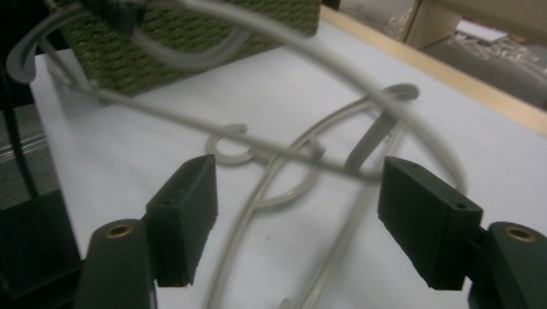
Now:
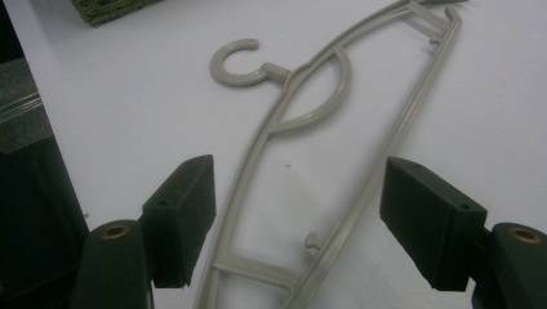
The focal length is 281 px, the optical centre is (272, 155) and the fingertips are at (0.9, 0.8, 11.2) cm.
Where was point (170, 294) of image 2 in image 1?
out of view
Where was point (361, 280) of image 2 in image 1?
out of view
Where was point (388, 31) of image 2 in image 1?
[353, 122]
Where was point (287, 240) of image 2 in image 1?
[266, 302]
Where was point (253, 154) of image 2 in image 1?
[240, 227]
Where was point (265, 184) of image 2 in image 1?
[249, 254]
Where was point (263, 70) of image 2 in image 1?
[251, 152]
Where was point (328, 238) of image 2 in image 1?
[302, 297]
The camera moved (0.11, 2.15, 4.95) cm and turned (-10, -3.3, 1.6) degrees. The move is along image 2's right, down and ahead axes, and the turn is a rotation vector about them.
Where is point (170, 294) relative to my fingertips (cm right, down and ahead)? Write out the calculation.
Same point in image 1: out of view, so can't triangulate
Depth by eye ≈ 16.5 cm
Right of the camera = (x − centre x) × depth ÷ focal length = (170 − 272) × 16.5 ÷ 281 = -6.0 cm
Down from the camera = (y − centre y) × depth ÷ focal length = (294 − 155) × 16.5 ÷ 281 = 8.2 cm
From the fingertips = (right, down, depth) − fingertips = (-6.0, 8.2, 16.5) − (0.9, 0.8, 11.2) = (-6.9, 7.4, 5.3) cm
Would the fingertips close on that exact spot? no
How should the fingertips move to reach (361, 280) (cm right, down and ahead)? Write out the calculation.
Same point in image 1: out of view, so can't triangulate
Depth by eye ≈ 16.2 cm
Right of the camera = (x − centre x) × depth ÷ focal length = (361 − 272) × 16.2 ÷ 281 = 5.1 cm
Down from the camera = (y − centre y) × depth ÷ focal length = (280 − 155) × 16.2 ÷ 281 = 7.2 cm
From the fingertips = (right, down, depth) − fingertips = (5.1, 7.2, 16.2) − (0.9, 0.8, 11.2) = (4.2, 6.4, 5.0) cm
Would the fingertips close on that exact spot? no
